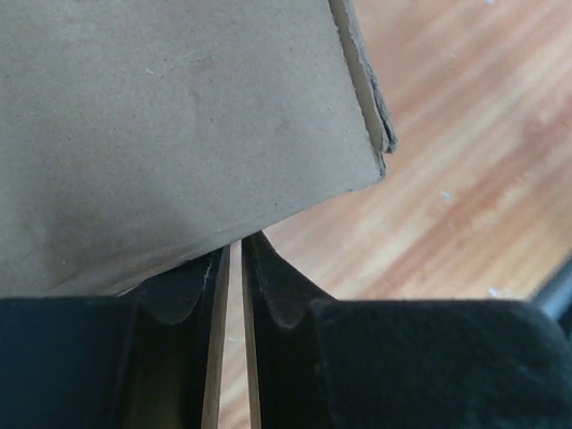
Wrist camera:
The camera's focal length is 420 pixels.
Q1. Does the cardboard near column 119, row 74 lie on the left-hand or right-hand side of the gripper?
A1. The answer is left.

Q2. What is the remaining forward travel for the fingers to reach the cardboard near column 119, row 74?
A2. 3.0 centimetres forward.

